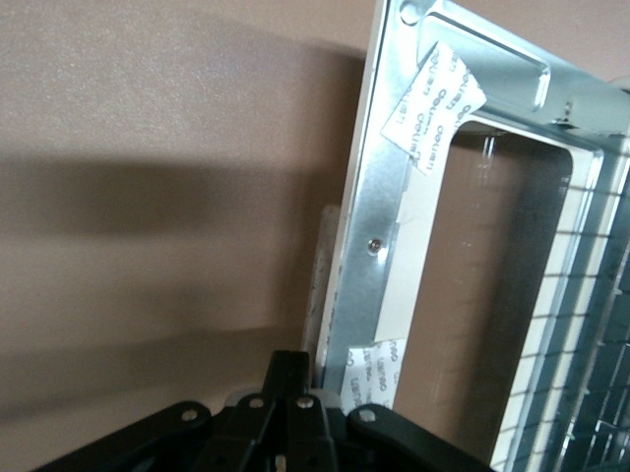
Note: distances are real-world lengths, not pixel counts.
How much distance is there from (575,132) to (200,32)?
6.54 inches

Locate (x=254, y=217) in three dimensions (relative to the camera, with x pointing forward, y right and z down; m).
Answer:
(0.170, -0.029, -0.008)

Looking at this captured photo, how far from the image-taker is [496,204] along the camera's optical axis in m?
0.228

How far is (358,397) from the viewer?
0.137m

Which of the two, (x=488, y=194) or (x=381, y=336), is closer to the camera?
(x=381, y=336)

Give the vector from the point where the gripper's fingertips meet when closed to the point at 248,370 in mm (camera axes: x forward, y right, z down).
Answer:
(32, -25, 13)

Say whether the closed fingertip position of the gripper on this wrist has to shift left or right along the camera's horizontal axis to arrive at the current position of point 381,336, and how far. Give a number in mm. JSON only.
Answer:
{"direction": "right", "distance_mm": 32}

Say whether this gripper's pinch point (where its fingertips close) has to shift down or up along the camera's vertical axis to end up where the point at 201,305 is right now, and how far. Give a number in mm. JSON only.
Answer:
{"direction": "up", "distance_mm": 23}

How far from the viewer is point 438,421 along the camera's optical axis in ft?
0.839

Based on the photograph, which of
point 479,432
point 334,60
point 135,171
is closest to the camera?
point 135,171

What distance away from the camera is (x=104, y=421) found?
0.164m

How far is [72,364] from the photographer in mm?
153

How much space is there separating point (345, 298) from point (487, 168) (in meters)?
0.140

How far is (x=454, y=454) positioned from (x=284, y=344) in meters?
0.116

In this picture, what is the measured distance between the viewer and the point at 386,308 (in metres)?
0.134

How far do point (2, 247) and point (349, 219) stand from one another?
124 mm

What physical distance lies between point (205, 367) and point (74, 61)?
13.4 centimetres

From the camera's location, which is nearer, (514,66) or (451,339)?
(514,66)

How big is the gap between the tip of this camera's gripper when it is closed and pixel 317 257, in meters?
0.047

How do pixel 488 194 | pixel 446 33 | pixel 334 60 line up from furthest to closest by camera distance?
pixel 488 194, pixel 334 60, pixel 446 33

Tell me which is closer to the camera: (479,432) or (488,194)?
(488,194)

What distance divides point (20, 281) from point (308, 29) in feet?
0.495

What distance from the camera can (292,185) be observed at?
173 mm

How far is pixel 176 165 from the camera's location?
5.96 inches

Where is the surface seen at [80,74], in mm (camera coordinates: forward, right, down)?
(132, -84, -57)

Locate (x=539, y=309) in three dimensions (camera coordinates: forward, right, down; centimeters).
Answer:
(20.7, 12.1, 4.0)

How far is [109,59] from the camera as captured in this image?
0.134m
